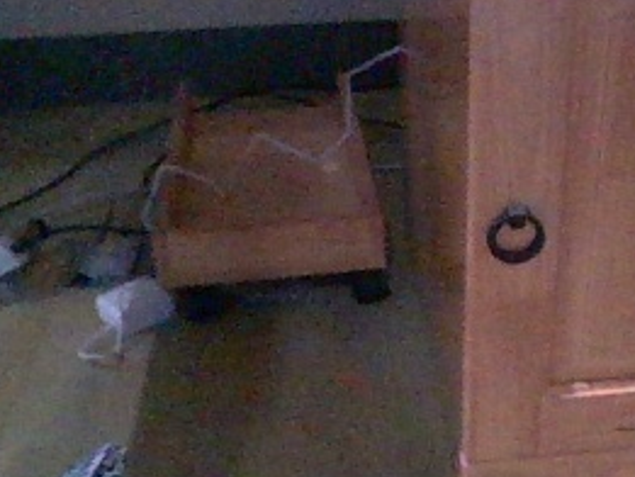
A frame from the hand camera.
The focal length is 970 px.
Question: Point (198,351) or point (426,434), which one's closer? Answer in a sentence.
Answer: Between point (426,434) and point (198,351), the one more in the foreground is point (426,434).

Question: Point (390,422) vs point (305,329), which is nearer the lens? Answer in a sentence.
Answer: Out of point (390,422) and point (305,329), closest to the camera is point (390,422).

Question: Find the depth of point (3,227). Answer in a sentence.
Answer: The z-distance from the camera to point (3,227) is 140.5 cm.

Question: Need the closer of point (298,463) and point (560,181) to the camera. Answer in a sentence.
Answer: Measured from the camera, the closer of point (298,463) and point (560,181) is point (560,181).

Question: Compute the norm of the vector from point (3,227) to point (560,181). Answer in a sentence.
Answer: Point (3,227) and point (560,181) are 95.4 cm apart.

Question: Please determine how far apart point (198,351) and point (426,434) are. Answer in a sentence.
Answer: distance from point (198,351) to point (426,434) is roughly 29.6 cm

